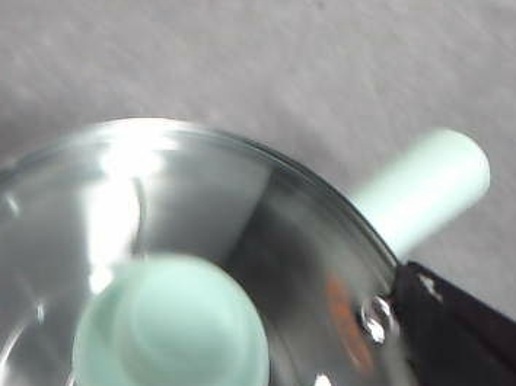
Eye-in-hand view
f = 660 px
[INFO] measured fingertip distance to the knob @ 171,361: 3 centimeters.
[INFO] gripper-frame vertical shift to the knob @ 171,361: 3 centimeters down.
